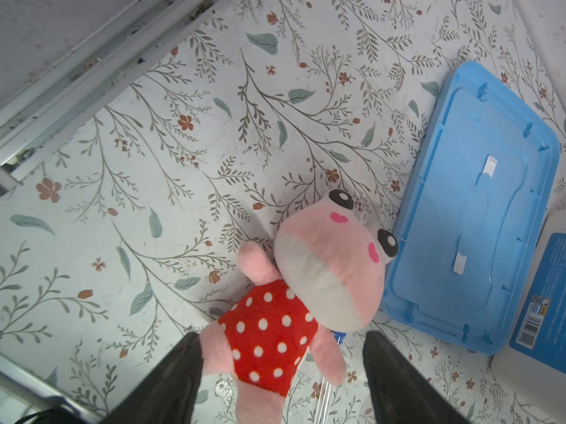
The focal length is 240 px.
Prompt: Which horizontal direction in the frame leads the blue lid at (481, 180) to the pink plush at (321, 295)?
Response: Left.

Prompt: In the image, is the pink plush at (321, 295) down or up with respect to the blue lid at (481, 180)?
Response: Down.

Prompt: To narrow the gripper's gap from the blue printed label at (554, 325), is a move to the left or to the right needed?
Response: Right.

